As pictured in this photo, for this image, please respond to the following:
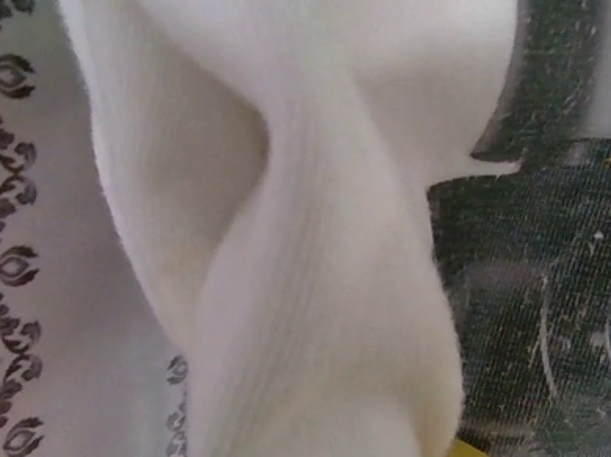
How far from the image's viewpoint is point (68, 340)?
0.712 ft

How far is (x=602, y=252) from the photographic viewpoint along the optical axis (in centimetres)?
9.2

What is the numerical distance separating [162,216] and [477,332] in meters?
0.050

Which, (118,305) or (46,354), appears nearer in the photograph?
(46,354)

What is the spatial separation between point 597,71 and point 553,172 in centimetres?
1.7

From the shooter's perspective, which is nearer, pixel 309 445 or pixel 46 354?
pixel 309 445

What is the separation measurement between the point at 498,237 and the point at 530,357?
0.065 ft

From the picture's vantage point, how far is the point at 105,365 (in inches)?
9.16

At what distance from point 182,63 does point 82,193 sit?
162 millimetres

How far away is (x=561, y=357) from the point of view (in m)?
0.093

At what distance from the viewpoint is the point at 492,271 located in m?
0.091

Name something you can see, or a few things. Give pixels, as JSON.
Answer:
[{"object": "cream-white t-shirt", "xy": [296, 260]}]

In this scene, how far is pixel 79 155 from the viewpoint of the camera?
0.701 ft

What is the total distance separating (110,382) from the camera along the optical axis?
0.236 m

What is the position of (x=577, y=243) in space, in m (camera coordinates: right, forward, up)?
(0.042, 0.092, -0.002)

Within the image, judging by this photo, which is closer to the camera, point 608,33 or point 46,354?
point 608,33

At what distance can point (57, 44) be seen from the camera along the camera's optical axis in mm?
203

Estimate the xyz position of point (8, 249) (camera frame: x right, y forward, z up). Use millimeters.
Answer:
(-90, 195, -7)
